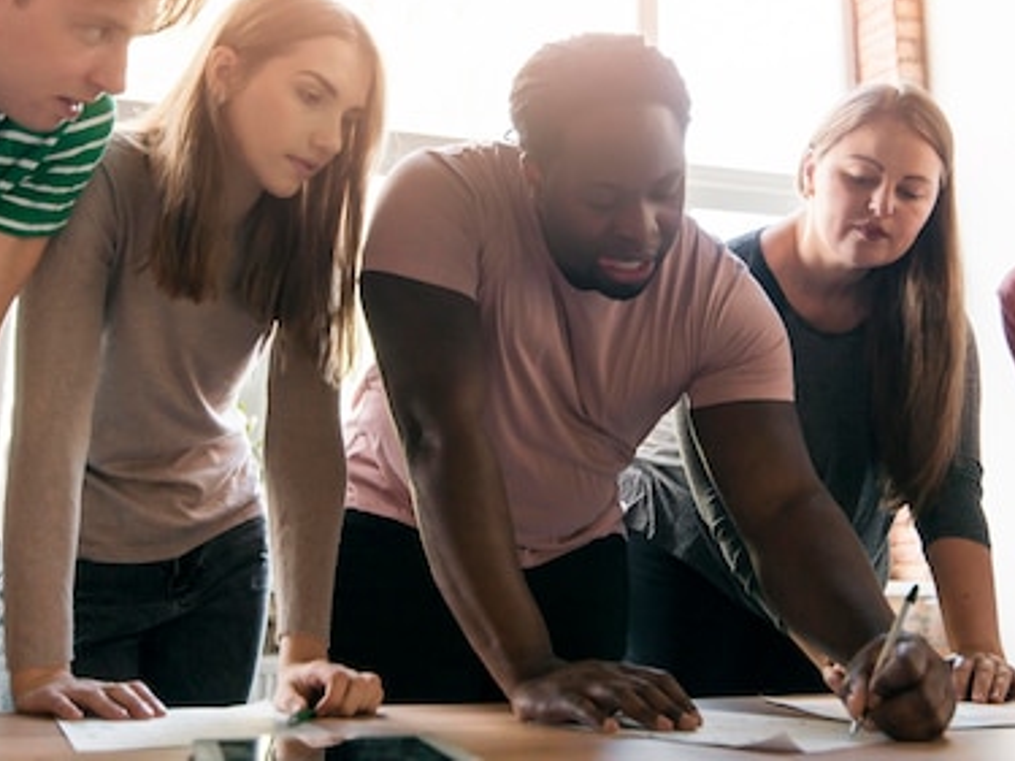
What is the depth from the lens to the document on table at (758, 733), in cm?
95.7
